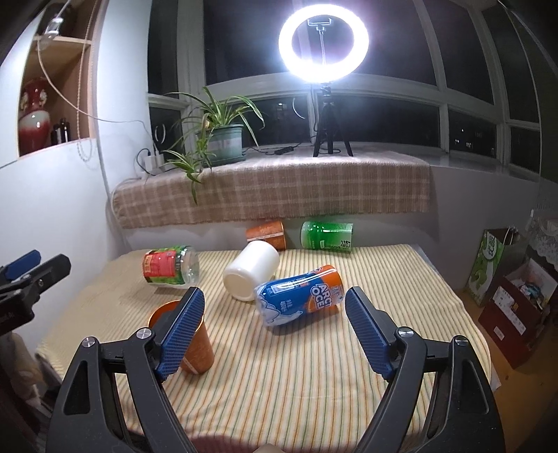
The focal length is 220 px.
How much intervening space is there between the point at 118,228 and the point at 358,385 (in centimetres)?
77.6

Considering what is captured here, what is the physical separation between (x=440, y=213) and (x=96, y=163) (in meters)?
1.037

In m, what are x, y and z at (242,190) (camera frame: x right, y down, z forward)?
(-0.076, -0.097, 0.497)

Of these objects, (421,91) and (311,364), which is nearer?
(311,364)

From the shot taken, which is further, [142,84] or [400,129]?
[400,129]

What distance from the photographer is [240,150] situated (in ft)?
2.056

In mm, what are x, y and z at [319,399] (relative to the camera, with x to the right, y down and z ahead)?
(50, 188, 181)

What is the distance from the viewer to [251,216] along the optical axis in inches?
20.54

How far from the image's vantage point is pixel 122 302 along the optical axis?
34.5 centimetres

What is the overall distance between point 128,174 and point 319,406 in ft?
2.776

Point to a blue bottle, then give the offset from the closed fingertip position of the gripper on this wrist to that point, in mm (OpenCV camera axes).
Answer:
[300,300], offset (33, 57, 148)

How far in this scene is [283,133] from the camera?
1.151 meters

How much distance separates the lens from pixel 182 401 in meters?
0.179

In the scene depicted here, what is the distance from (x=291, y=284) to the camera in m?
0.287

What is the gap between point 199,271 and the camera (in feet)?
1.462

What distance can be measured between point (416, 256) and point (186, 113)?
1305mm

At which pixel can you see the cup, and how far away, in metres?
(199, 346), 0.210 metres

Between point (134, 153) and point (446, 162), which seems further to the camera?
point (134, 153)

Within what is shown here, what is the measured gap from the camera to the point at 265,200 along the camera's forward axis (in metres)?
0.500
